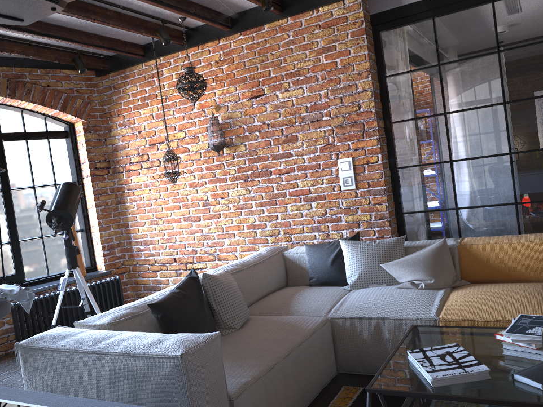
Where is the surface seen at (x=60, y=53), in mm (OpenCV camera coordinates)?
(-1981, -1410, 4675)

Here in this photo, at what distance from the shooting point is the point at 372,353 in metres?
2.94

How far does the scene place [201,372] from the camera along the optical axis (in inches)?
75.8

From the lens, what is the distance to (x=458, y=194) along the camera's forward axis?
3.92 meters

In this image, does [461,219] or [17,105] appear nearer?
[461,219]

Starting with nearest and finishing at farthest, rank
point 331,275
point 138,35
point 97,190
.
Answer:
point 331,275
point 138,35
point 97,190

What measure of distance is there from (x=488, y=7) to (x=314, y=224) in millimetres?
2126

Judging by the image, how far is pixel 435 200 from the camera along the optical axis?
13.1 ft

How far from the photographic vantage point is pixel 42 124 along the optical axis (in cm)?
3933

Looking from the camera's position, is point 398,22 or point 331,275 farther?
point 398,22

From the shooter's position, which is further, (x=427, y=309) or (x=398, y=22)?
(x=398, y=22)

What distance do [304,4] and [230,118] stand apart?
1.18m

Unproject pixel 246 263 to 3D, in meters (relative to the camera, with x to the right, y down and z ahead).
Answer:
(-0.18, 0.45, 3.75)

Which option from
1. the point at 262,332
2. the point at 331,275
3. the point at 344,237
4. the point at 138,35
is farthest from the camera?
the point at 138,35

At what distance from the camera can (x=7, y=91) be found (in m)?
4.69

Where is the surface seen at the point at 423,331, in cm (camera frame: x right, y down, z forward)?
(74, 63, 246)

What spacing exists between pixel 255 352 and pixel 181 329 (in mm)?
423

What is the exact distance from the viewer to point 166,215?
5083 millimetres

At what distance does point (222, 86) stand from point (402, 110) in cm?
164

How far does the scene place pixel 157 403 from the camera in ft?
6.32

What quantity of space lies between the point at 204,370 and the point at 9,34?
11.6 ft

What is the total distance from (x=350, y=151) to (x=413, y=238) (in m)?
0.88

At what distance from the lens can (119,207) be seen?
538cm
